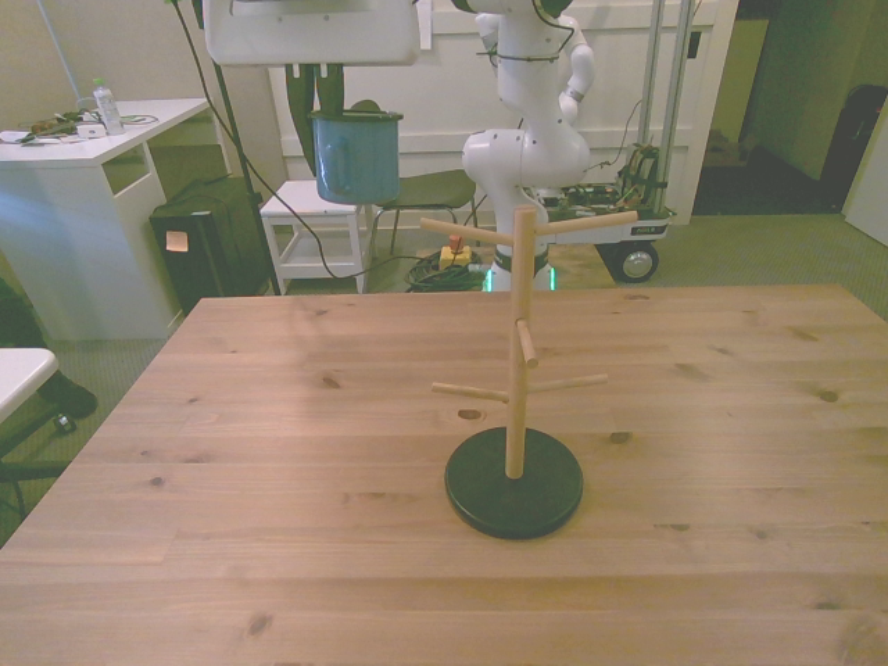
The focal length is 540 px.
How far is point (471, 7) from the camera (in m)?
0.876
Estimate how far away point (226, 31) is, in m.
0.492
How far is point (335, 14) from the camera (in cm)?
46.7
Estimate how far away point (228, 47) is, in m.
0.496
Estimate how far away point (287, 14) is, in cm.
47.6
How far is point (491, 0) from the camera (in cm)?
83.8
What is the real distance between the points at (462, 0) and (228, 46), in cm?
50.8
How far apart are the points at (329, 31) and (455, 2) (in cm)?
50.0
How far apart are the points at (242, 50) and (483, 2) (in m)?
0.505
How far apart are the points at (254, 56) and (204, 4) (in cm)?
5.9
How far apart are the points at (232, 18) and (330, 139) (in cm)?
13.1
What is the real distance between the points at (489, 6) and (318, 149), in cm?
51.6
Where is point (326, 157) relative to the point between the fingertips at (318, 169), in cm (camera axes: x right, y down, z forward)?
1.0, -1.0, -0.7
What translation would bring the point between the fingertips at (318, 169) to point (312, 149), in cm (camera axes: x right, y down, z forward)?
-0.2, -1.6, -1.3
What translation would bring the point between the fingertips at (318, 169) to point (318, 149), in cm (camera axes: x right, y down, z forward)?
0.4, -1.5, -1.8
